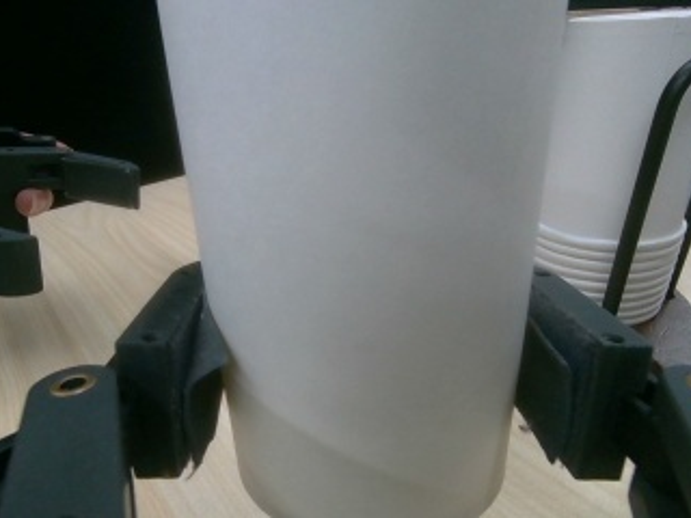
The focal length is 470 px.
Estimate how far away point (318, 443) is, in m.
0.065
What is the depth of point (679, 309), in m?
0.230
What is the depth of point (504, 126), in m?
0.052
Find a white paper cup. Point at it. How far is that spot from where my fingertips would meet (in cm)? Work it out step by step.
Where the fingertips would meet: pixel (351, 286), depth ≈ 11.2 cm
White paper cup: pixel (363, 104), depth ≈ 4.6 cm
Forward = object depth - fingertip depth = 4.6 - 11.2 = -6.6 cm
Right of the fingertips ≈ -0.4 cm
Down from the fingertips ≈ -2.2 cm
Total distance = √(forward² + right² + down²) = √((-6.6)² + (-0.4)² + (-2.2)²) = 7.0 cm
